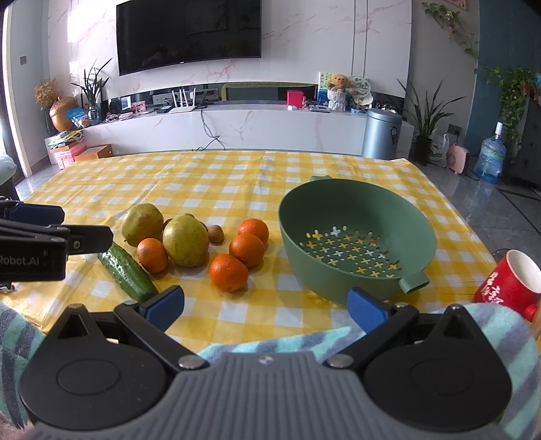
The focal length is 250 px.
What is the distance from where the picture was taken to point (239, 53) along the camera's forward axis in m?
1.538

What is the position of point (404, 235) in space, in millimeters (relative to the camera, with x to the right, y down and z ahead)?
(194, 11, 319)

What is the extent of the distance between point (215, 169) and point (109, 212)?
26.5 cm

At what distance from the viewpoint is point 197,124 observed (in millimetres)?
1721

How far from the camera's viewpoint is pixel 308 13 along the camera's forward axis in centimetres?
136.1

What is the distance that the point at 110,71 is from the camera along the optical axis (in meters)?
1.630

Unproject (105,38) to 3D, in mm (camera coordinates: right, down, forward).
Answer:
(-1419, -1665, 1402)

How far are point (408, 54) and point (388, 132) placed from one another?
2.861 ft

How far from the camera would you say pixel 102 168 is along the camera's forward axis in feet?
2.034

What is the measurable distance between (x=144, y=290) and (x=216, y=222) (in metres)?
0.182

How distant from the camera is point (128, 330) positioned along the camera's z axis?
7.0 centimetres

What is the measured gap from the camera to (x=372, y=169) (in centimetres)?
59.6

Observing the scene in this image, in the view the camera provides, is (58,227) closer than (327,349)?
Yes

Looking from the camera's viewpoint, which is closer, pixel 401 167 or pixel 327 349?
pixel 327 349

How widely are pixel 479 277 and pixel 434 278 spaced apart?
0.102 metres

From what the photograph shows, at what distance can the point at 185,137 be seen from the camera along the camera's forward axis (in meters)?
1.781

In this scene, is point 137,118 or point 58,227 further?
point 137,118

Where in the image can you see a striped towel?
(270, 345)
